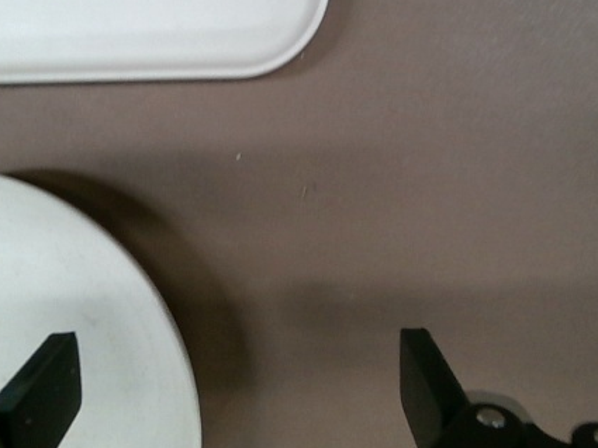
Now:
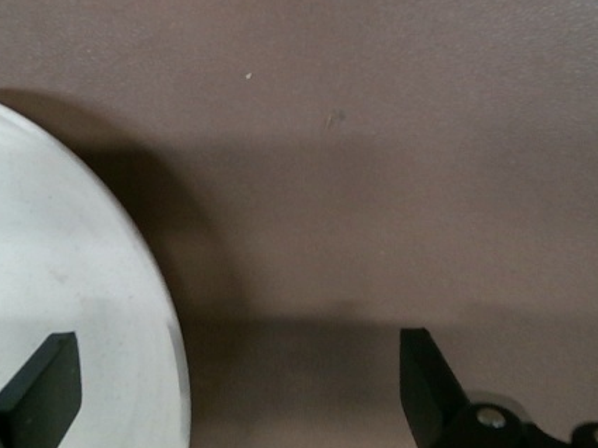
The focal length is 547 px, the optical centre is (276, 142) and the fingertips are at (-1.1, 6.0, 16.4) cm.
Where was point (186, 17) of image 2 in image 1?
[186, 110]
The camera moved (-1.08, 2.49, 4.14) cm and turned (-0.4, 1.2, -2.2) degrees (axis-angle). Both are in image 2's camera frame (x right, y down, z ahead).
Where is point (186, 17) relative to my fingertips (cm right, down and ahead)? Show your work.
In image 1: (186, 110)
Lens distortion: small
Without the rotation = (186, 110) rotated by (0.4, -1.2, 2.2) degrees = (176, 102)
Disparity in y = 102 - 17 = 85 px
Pixels from centre = 102 - 142 = -40 px
Depth = (focal length * move down - pixels from centre * move ahead) / disparity = (547 * 2.49 - (-40) * 4.14) / 85 = (1362.03 - (-165.6)) / 85 = 1527.63 / 85 = 18.0 cm
Right of the camera = (x - centre x) * depth / focal length = (186 - 276) * 18.0 / 547 = -3.0 cm
Down from the camera = (y - centre y) * depth / focal length = (17 - 142) * 18.0 / 547 = -4.1 cm
From the fingertips = (right, down, depth) - fingertips = (-3.0, -4.1, 18.0) - (-1.1, 6.0, 16.4) = (-1.9, -10.1, 1.6) cm
Between the fingers? no
